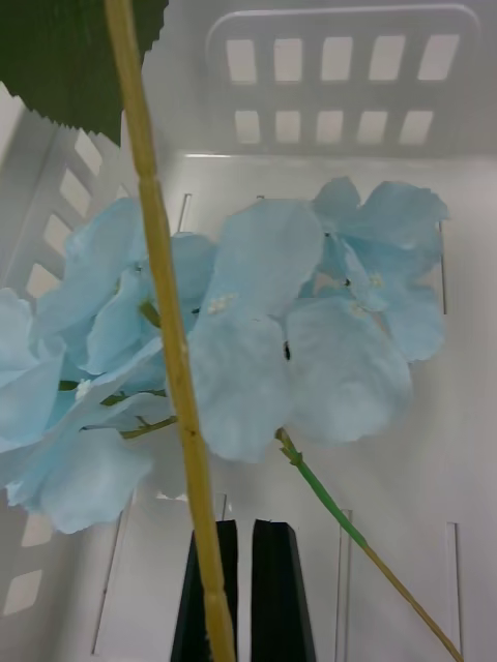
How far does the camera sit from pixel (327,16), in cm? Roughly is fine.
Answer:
The depth is 19 cm.
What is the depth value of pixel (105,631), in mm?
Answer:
184 mm or so.
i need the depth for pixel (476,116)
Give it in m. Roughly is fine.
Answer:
About 0.23 m from the camera.
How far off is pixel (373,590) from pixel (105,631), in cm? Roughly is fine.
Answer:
Approximately 12 cm.
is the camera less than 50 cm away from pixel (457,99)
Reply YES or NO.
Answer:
YES
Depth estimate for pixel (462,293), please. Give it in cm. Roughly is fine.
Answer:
22 cm, roughly.
